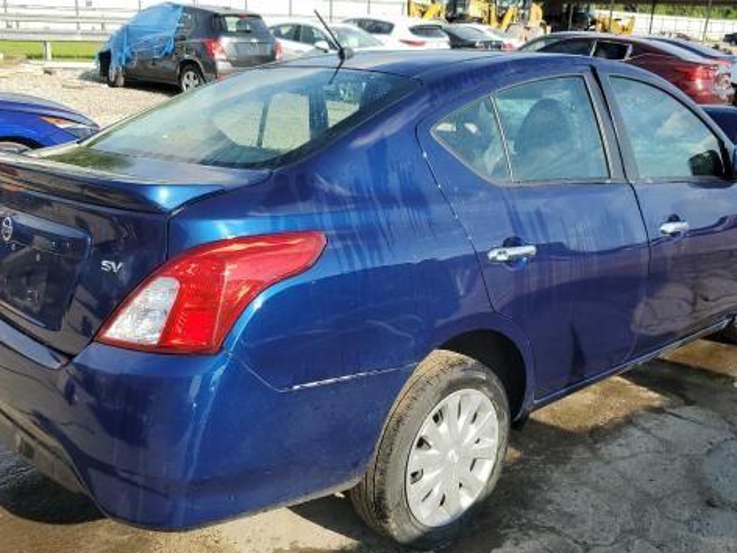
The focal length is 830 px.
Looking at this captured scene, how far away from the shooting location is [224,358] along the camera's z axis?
2.11m

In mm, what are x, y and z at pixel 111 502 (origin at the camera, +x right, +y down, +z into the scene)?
(-677, 595, 2195)

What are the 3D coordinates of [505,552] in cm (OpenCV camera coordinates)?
(46, 93, 281)

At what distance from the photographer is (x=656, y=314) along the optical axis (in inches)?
140

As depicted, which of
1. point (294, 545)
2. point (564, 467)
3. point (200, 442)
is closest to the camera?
point (200, 442)

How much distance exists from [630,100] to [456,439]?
1696 millimetres

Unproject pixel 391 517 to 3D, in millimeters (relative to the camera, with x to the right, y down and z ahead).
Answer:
(71, 757, 2621)

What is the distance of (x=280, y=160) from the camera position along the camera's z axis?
8.26 ft

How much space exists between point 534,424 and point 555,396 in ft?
1.83

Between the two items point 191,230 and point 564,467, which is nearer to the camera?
point 191,230

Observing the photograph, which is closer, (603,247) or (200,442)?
(200,442)

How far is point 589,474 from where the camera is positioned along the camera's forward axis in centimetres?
334

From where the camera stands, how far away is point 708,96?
13.6 meters

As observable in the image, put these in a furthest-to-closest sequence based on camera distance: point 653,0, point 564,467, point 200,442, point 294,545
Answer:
point 653,0, point 564,467, point 294,545, point 200,442

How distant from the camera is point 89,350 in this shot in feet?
7.28

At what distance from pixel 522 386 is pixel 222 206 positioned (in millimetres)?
1391

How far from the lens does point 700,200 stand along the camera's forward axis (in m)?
3.71

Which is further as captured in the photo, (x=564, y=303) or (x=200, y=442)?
(x=564, y=303)

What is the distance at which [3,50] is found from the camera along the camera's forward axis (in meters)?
25.7

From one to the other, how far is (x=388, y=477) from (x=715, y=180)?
2.29 metres

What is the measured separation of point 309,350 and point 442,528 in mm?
939

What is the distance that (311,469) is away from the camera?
236cm

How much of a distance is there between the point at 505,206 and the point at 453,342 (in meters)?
0.49
